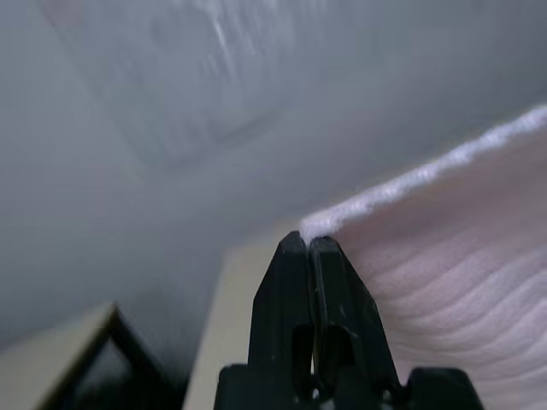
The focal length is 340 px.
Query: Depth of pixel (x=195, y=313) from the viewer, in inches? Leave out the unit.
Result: 61.8
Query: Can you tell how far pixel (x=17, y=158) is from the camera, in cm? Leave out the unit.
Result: 130.5
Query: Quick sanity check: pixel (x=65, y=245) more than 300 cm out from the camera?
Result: No
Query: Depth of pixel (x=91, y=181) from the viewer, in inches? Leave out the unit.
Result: 52.7
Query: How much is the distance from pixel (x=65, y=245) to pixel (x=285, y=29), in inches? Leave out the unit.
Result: 48.7
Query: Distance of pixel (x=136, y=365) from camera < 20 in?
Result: No
